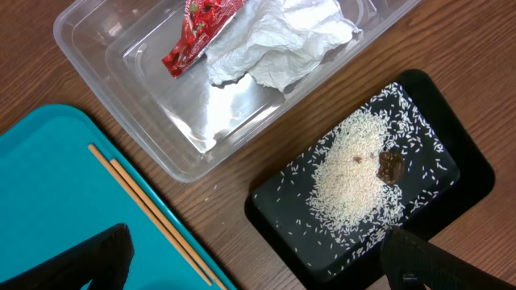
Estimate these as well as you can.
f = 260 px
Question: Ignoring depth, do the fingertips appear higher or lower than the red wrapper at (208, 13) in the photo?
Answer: lower

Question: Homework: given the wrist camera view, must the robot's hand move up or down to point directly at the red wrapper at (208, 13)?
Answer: up

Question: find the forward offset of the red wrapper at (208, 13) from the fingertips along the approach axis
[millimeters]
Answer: 246

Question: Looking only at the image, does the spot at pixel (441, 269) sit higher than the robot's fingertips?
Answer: no

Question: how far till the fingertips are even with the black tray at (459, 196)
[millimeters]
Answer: 216

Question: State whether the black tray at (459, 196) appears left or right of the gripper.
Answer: right

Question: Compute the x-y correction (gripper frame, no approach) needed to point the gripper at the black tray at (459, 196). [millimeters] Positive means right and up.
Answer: 271, -136

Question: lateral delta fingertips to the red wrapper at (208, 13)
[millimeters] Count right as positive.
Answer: -53

